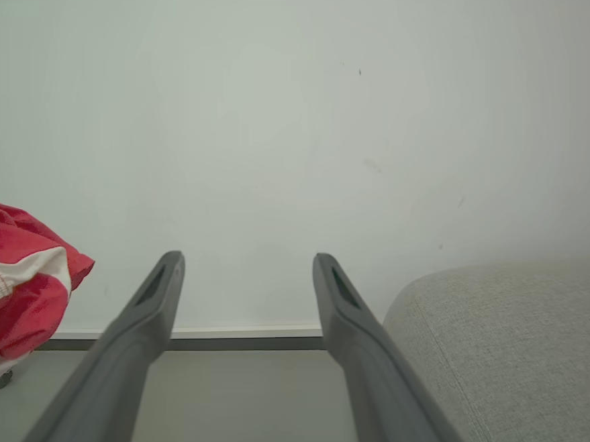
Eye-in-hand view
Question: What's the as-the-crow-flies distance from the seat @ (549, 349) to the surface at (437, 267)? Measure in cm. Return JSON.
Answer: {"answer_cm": 41.4}

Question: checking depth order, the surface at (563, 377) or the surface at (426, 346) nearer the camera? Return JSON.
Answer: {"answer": "surface at (563, 377)"}

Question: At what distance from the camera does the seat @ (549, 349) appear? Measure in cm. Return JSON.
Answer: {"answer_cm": 29.3}

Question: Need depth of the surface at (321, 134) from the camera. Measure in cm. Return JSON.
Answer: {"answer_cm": 61.6}

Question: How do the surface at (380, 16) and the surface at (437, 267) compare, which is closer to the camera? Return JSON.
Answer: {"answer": "surface at (380, 16)"}

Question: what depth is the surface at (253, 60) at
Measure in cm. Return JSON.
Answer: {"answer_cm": 57.5}

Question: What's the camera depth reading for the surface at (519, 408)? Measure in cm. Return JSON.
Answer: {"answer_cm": 25.6}

